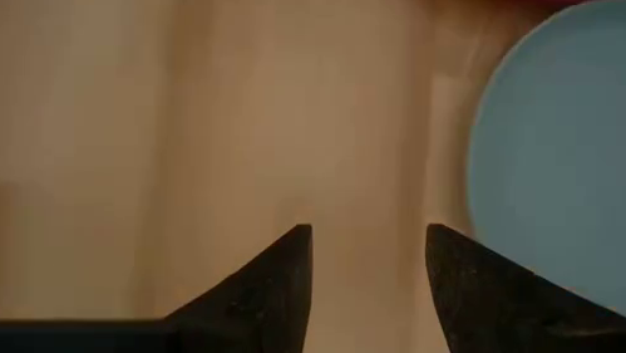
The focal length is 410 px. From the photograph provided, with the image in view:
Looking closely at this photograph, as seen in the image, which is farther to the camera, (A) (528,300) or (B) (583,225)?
(B) (583,225)

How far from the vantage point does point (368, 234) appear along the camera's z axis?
0.209 metres

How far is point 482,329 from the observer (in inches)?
2.86

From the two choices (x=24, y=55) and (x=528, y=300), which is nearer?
(x=528, y=300)

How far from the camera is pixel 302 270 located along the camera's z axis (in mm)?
88

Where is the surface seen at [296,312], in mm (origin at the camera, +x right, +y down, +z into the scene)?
(-3, 28, 84)

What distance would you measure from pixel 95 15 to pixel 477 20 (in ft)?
0.671

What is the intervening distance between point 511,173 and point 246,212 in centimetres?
14.2

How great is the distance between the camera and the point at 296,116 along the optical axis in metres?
0.214

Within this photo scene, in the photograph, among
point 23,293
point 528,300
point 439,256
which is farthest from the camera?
point 23,293

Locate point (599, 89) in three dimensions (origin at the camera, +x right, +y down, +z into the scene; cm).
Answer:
(16.3, -4.9, 21.9)

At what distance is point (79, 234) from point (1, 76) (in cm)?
8.9

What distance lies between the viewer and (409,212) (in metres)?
0.211

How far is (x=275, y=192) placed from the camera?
0.210 metres

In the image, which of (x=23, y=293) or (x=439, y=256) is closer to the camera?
(x=439, y=256)

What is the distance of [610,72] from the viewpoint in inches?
8.65

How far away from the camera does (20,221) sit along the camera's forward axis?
20.5 centimetres

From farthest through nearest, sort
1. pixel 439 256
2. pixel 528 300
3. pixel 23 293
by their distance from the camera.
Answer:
pixel 23 293
pixel 439 256
pixel 528 300

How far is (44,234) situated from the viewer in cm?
20.5

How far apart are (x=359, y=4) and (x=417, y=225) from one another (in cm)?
12.4

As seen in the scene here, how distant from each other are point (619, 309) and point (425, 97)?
15.6 cm

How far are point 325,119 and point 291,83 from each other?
0.026 metres

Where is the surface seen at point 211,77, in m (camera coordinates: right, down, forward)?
(-0.052, -0.052, 0.214)
